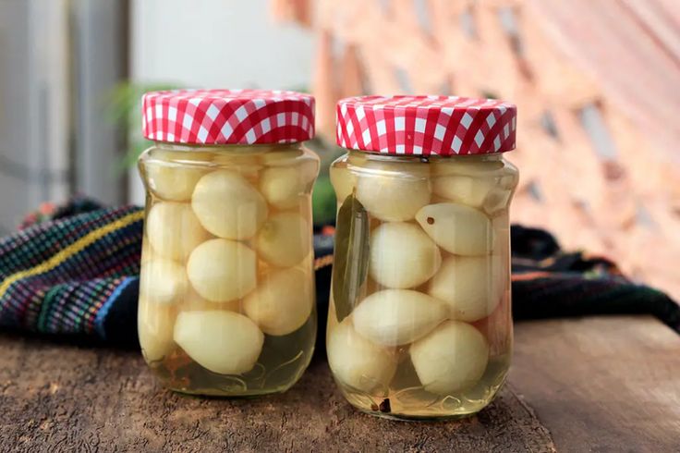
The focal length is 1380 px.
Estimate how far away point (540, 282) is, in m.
0.697
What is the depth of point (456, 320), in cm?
52.6
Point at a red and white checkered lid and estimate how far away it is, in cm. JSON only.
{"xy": [425, 124], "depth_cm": 50.8}
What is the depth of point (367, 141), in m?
0.520
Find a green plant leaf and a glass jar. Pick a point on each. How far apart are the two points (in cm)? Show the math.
Green plant leaf: at (349, 255), depth ~ 53.8 cm
Glass jar: at (420, 254), depth ~ 51.9 cm
Offset across the image ~ 2.7 cm
Depth offset = 53.8 - 51.9 = 1.9 cm
Straight-line distance = sqrt(offset across the image**2 + depth offset**2) = sqrt(2.7**2 + 1.9**2) = 3.3 cm
